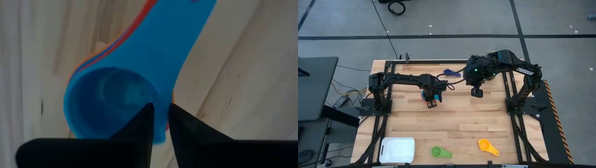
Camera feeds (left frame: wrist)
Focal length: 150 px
When the spot at pixel (223, 131) and the spot at pixel (23, 81) are compared by distance to the camera, the closer is the spot at pixel (23, 81).
Between the spot at pixel (223, 131) and the bright blue cup near (111, 97), the distance is 0.156 m.
The camera sees the spot at pixel (225, 117) at a depth of 0.192 m.
Weighing the spot at pixel (283, 84) against the bright blue cup near (111, 97) for camera distance, the nearer is the bright blue cup near (111, 97).
Of the spot at pixel (281, 54) and the spot at pixel (223, 130), the camera is farther from the spot at pixel (223, 130).
As far as I can tell, the spot at pixel (172, 160) is 0.222 m from the camera.
Going straight from the spot at pixel (283, 84) to the spot at pixel (281, 54) covers 0.038 m.
